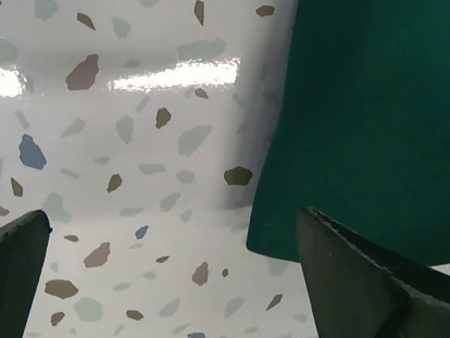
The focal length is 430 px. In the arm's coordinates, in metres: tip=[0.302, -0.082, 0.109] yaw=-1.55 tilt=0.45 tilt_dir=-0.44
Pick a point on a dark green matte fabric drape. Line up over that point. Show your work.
Dark green matte fabric drape: at (404, 136)
Going straight down, the gripper lands at: (141, 114)
Gap right in the picture ~ 0.135 m
Gap up in the picture ~ -0.005 m
Picture right, in the arm's axes = (cos(yaw), sin(yaw)) = (cos(-1.55), sin(-1.55)) = (0.021, -1.000)
Picture up, in the arm's axes = (-sin(yaw), cos(yaw)) = (1.000, 0.021)
Move = gap right * picture right + gap up * picture up = 0.135 * (0.021, -1.000) + (-0.005) * (1.000, 0.021) = (-0.002, -0.135) m
New position = tip + move = (0.302, -0.082) + (-0.002, -0.135) = (0.300, -0.217) m
Length of the move = sqrt((-0.002)**2 + (-0.135)**2) = 0.135 m
Lined up before moving (within 0.02 m)? 0.135 >= 0.02, so no
